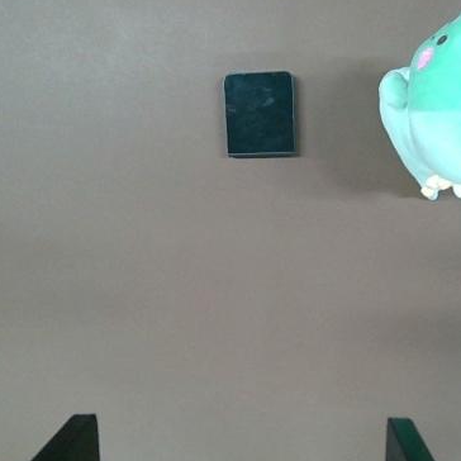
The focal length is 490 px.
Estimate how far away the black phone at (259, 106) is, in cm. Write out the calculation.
True span ≈ 8.5 cm
Opposite edges: (258, 72), (262, 155)
Span in the image = √((262 − 258)² + (155 − 72)²) = 83 px
Distance from the camera = focal length × true span ÷ span in the image = 490 × 8.5 ÷ 83 = 50.2 cm
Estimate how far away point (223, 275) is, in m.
0.566
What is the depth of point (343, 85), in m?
0.506
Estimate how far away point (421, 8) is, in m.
0.481
